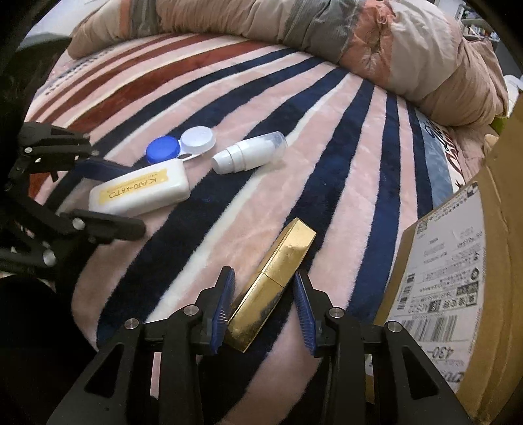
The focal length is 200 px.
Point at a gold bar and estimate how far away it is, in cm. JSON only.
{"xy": [273, 284], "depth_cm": 10.9}
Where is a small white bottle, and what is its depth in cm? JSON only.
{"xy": [248, 157], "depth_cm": 15.0}
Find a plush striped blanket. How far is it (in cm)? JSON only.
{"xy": [327, 183], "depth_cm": 16.9}
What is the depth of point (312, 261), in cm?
13.5
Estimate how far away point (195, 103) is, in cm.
19.8
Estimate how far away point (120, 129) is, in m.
0.167
